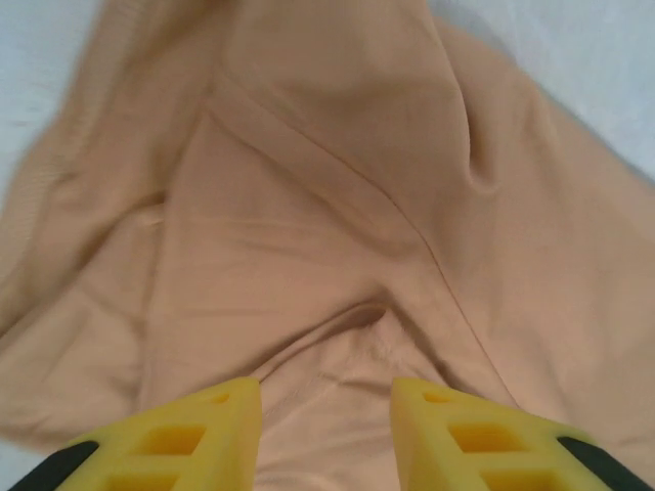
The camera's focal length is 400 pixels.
Farther one, the surface at (172, 389) or the surface at (354, 88)? Answer in a sentence. -> It would be the surface at (172, 389).
Estimate the distance that separates the surface at (172, 389) and the surface at (132, 395). Answer in a sentence. -> I get 16 mm.
Figure out whether the surface at (31, 49) or the surface at (132, 395) is nearer the camera. Tell me briefly. -> The surface at (31, 49), by the look of it.
Need depth of the surface at (602, 205) from the camera. Answer in a sentence. -> The surface at (602, 205) sits about 160 mm away.
How much distance separates the camera from the surface at (306, 60)? Answer in a sentence. -> I'd estimate 138 mm.
Estimate how far from the lens the surface at (560, 417) is. Tell me briefly. -> 183 mm.
